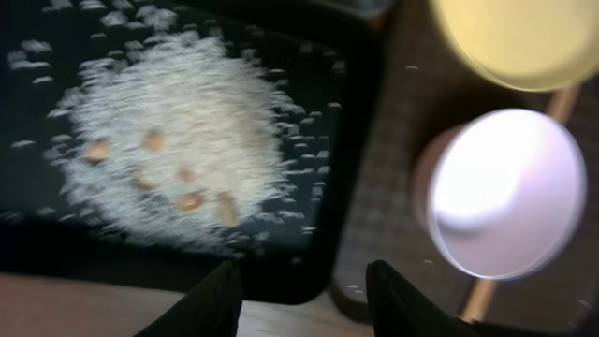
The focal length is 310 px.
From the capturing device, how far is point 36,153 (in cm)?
19.4

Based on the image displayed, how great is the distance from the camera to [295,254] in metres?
0.236

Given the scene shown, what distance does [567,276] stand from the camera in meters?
0.286

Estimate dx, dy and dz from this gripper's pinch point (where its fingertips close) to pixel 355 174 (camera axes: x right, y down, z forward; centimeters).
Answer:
(3.6, -3.0, 10.8)

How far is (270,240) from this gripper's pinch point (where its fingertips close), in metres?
0.139

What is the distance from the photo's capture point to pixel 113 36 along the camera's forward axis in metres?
0.192

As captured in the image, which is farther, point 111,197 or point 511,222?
point 511,222

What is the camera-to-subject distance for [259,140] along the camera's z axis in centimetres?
21.7

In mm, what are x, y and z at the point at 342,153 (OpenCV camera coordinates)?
(29, -12, 223)

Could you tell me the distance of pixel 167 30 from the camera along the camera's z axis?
0.197 m

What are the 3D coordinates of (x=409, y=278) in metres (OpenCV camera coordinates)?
(0.091, 0.093, 0.257)

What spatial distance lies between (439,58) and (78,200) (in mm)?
280

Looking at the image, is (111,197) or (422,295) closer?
(422,295)

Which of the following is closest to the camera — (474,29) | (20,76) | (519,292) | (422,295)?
(422,295)

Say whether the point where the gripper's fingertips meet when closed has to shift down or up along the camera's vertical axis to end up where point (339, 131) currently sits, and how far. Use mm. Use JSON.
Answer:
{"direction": "up", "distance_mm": 62}

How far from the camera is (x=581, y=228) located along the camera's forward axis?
282 millimetres

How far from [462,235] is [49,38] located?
0.325 m

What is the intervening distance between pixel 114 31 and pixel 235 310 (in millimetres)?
194

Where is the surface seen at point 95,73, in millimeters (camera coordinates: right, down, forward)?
(-132, -61, 193)

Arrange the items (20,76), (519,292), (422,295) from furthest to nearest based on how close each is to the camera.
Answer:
(519,292)
(20,76)
(422,295)

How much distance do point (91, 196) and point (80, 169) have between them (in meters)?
0.019

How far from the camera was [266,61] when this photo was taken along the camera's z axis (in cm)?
21.1

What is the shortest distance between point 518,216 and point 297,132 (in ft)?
0.628

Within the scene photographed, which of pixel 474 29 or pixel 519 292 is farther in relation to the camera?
pixel 519 292

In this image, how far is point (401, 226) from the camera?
24.9 centimetres

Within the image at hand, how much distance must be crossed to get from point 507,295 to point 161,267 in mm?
298

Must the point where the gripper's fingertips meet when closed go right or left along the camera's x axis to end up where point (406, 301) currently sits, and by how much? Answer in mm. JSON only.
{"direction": "right", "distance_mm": 24}
